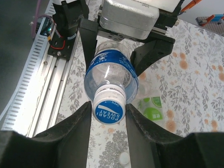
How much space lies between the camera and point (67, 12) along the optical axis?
16.13 inches

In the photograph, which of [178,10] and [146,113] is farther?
[146,113]

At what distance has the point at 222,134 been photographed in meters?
0.035

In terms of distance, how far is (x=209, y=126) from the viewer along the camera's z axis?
612 mm

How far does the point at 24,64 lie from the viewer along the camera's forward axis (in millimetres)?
476

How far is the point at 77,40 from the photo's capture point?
0.549m

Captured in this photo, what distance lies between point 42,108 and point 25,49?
0.621 feet

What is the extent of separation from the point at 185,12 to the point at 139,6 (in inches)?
31.50

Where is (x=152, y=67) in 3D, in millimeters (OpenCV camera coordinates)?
(151, -62, 609)

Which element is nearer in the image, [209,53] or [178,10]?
[178,10]

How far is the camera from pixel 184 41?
0.703 meters

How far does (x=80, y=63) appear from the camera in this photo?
20.82 inches

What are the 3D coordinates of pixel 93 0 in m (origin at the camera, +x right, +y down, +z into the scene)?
(-0.073, -0.321, 0.620)

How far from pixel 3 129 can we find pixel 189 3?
2.816ft

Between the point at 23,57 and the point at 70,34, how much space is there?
15.8cm

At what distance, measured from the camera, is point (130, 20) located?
0.120 m

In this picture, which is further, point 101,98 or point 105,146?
point 105,146
